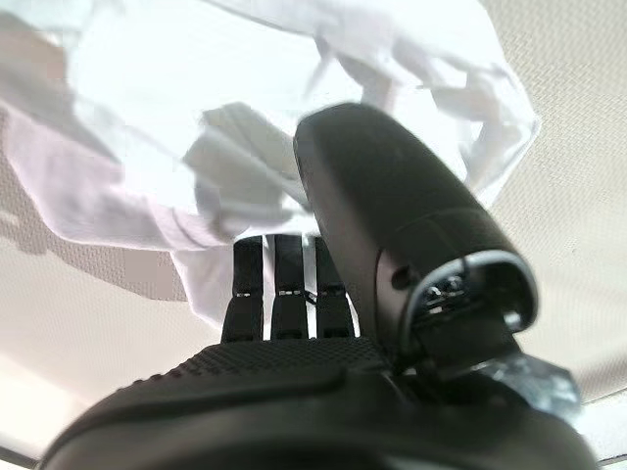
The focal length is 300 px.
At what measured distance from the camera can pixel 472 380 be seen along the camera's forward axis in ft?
0.15

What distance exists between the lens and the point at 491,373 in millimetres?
47

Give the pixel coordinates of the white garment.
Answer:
(244,126)
